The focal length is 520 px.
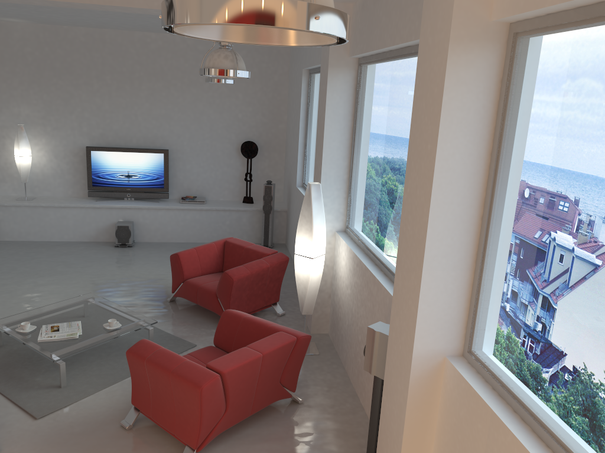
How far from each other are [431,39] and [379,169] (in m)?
1.94

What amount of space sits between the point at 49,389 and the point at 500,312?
3831 millimetres

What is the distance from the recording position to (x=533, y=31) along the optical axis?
2.40 metres

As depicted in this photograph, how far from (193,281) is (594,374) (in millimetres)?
4857

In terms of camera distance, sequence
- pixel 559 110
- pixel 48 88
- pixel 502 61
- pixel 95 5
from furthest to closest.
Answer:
1. pixel 48 88
2. pixel 95 5
3. pixel 502 61
4. pixel 559 110

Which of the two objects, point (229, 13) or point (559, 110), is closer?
point (229, 13)

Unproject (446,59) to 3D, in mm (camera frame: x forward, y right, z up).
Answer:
(2578, 708, 821)

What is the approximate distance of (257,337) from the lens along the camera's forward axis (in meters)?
4.41

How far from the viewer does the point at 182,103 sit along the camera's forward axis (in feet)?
30.1

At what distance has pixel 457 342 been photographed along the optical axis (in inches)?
117

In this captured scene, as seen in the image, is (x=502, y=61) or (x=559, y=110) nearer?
(x=559, y=110)

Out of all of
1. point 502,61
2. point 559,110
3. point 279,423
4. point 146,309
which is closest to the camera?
point 559,110

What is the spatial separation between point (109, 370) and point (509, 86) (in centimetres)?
418

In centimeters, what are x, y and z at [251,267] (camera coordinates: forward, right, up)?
(595, -57, -47)

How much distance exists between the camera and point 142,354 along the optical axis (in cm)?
391

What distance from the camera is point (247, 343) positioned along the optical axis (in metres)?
4.45

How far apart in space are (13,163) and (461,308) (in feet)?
28.0

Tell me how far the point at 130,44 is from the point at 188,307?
491cm

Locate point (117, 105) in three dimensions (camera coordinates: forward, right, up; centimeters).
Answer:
(901, -318, 209)

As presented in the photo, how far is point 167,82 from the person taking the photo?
356 inches

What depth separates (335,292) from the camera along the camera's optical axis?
221 inches

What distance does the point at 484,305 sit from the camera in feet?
9.25

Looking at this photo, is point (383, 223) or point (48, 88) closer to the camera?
point (383, 223)
